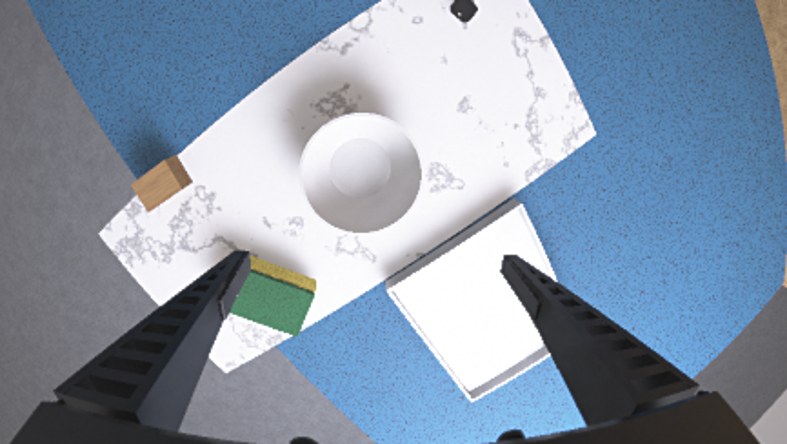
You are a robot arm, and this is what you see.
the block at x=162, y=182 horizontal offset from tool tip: 20 centimeters to the left.
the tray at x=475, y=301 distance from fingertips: 32 centimeters.
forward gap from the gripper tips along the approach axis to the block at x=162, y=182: 20 centimeters.
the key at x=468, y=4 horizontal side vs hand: Right.
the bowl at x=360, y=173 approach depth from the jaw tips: 24 centimeters.
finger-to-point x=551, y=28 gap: 35 centimeters.
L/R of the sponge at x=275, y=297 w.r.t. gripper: Left.
